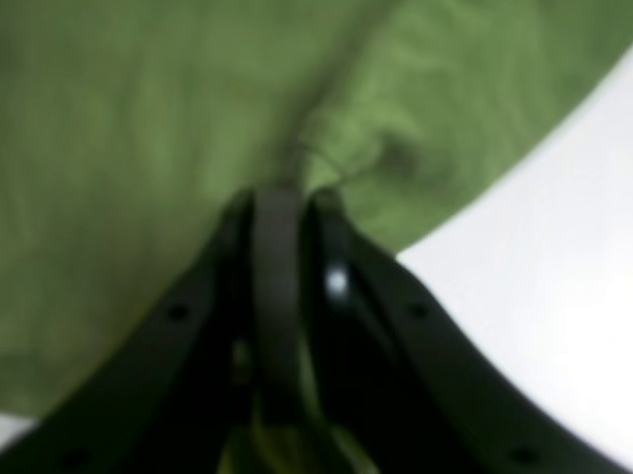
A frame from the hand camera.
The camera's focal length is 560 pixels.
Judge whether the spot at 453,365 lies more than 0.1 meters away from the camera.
no
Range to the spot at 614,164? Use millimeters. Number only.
206
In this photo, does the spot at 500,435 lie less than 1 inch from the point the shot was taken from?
no
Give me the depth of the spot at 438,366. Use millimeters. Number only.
71
